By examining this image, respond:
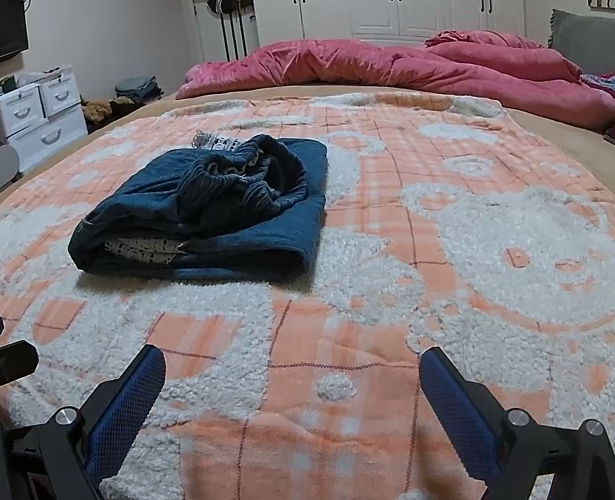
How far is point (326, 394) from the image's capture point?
0.446 feet

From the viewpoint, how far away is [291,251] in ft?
0.659

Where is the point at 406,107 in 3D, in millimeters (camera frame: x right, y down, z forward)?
(206, -295, 584)

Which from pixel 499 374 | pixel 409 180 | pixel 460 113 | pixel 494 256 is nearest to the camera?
pixel 499 374

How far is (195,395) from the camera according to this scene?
0.458 ft

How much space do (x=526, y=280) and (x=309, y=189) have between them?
18.9 cm

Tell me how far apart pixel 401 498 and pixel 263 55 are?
126.4 cm

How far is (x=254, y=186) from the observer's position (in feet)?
0.729

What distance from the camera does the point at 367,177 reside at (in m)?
0.323

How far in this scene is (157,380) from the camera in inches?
3.88

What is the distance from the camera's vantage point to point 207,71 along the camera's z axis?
42.90 inches

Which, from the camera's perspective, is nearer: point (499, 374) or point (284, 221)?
point (499, 374)

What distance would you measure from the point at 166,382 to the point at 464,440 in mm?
142

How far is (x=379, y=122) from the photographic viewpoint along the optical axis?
489mm

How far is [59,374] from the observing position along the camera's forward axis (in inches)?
5.81

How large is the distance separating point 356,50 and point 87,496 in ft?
3.763

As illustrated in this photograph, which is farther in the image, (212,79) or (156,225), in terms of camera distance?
(212,79)

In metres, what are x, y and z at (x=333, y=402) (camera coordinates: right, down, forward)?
(0.012, 0.070, 0.133)

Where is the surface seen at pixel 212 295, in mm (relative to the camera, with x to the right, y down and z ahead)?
(-60, 29, 192)

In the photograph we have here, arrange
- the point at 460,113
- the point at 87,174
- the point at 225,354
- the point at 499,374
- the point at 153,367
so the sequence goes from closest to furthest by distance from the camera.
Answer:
the point at 153,367 → the point at 499,374 → the point at 225,354 → the point at 87,174 → the point at 460,113

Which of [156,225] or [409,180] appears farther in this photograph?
[409,180]

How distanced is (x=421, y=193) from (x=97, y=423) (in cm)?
29.6

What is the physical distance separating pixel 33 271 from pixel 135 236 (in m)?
0.158
